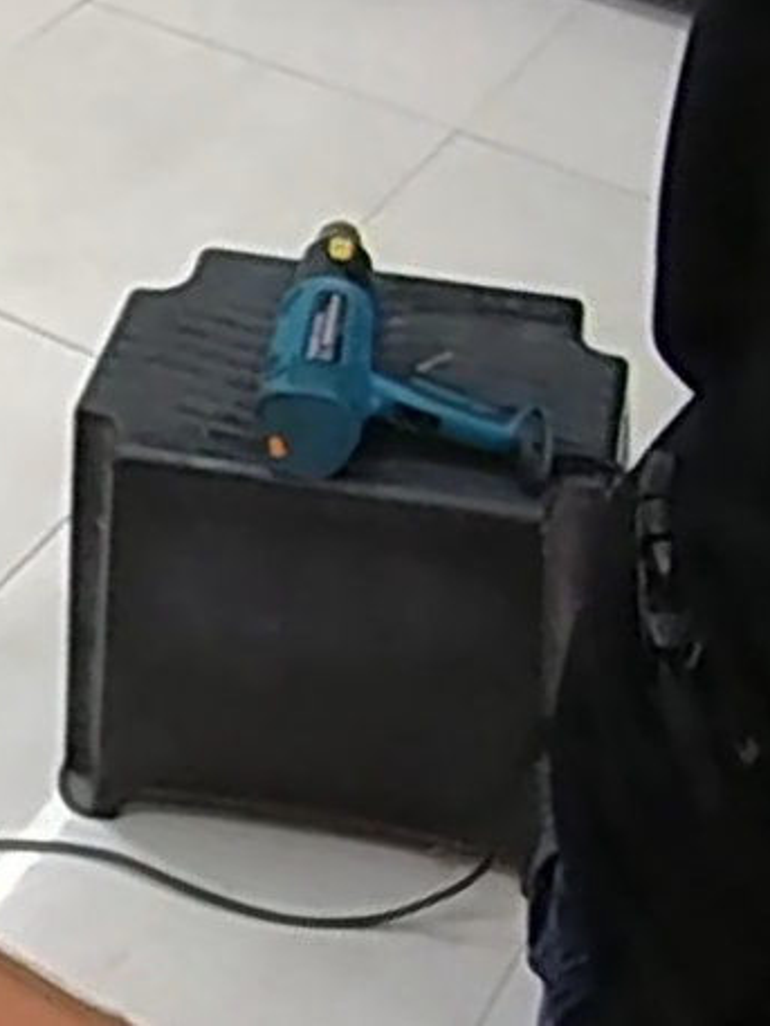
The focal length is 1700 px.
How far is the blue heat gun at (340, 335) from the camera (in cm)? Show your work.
Opposite edges: (303, 256), (541, 490)
Physical span ≈ 24.1 cm
Span in pixels = √((541 − 303)² + (490 − 256)²) = 334 px
Depth = focal length × physical span / span in pixels = 1700 × 24.1 / 334 = 122.7 cm
